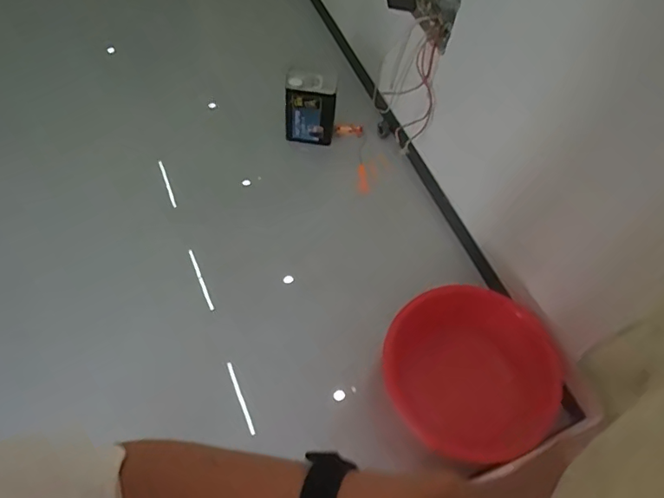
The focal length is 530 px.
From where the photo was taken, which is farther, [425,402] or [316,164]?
[316,164]

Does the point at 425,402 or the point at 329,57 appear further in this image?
the point at 329,57

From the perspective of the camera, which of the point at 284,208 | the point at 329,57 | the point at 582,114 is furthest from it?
the point at 329,57

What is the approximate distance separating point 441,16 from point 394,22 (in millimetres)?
165

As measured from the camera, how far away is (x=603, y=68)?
4.256 feet

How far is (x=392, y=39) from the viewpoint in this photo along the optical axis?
6.049 ft

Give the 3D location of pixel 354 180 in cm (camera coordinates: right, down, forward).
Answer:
(9.0, -27.1, 207.9)

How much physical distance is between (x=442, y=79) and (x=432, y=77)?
0.165 feet

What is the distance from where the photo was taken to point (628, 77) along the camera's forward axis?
1.285 metres

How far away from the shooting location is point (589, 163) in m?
1.376

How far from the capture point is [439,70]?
1638 millimetres

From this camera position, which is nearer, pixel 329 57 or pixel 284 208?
pixel 284 208

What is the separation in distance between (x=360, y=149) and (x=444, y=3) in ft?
1.968

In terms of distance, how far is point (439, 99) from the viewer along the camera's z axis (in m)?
1.666

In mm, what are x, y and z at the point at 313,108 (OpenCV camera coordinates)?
(-66, -503, 1886)

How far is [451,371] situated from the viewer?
1.395 metres

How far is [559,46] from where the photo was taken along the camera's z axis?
131.5cm

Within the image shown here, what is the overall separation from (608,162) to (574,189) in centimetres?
10.4

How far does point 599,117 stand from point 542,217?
0.293 metres

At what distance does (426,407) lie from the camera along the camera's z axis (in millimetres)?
1387

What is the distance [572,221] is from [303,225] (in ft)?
2.693

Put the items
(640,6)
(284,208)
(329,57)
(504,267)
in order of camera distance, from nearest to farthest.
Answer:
(640,6) < (504,267) < (284,208) < (329,57)

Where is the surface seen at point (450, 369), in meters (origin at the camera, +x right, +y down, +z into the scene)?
(0.312, 0.317, 1.396)
